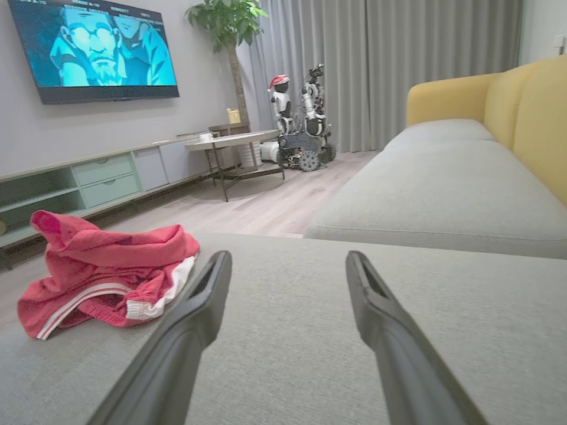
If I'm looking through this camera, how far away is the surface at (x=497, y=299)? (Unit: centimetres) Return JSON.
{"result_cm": 29.7}
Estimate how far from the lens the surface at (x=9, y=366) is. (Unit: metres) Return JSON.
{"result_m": 0.326}
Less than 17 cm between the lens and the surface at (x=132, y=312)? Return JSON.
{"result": false}
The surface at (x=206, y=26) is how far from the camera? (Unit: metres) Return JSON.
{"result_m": 3.154}
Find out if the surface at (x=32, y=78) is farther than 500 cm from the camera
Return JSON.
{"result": false}
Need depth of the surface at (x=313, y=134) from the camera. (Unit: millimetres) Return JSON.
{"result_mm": 3058}
